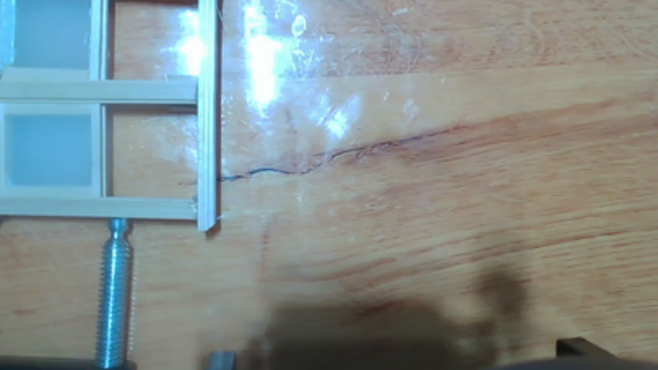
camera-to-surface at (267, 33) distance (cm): 42.3
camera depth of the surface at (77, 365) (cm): 40.7
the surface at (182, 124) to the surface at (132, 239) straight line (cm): 7.3
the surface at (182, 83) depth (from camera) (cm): 38.4
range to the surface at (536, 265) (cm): 44.1
